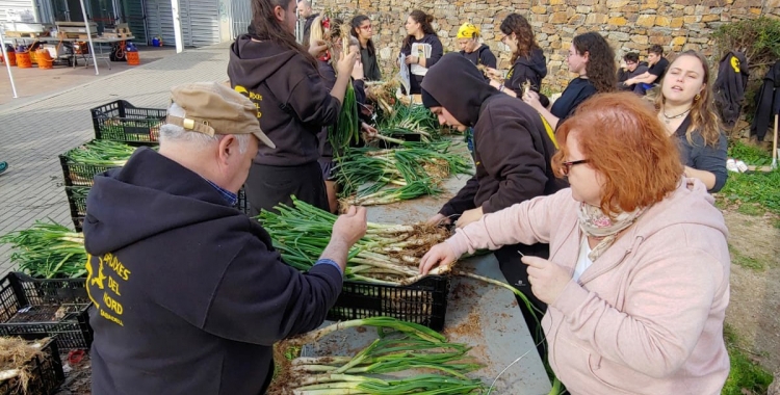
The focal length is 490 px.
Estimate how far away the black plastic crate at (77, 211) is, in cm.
399.2
